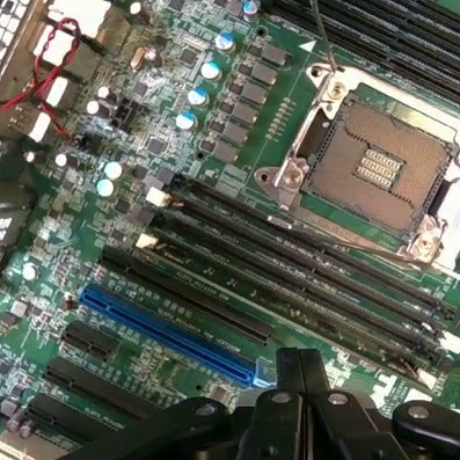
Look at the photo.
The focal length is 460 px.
If I'm looking through this camera, how far away is the square metal processor socket?
Options: 22 mm | 220 mm | 47 mm | 102 mm
-> 220 mm
Looking at the square metal processor socket, how wide is it?
Options: 29 mm | 121 mm | 59 mm
-> 59 mm
